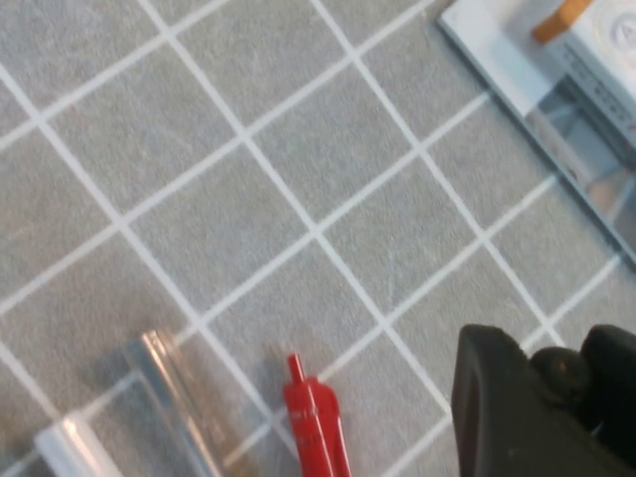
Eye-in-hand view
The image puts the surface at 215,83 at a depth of 19.5 cm.
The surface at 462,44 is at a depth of 21.4 cm.
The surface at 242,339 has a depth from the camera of 19.0 cm.
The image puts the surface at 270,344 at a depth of 19.2 cm.
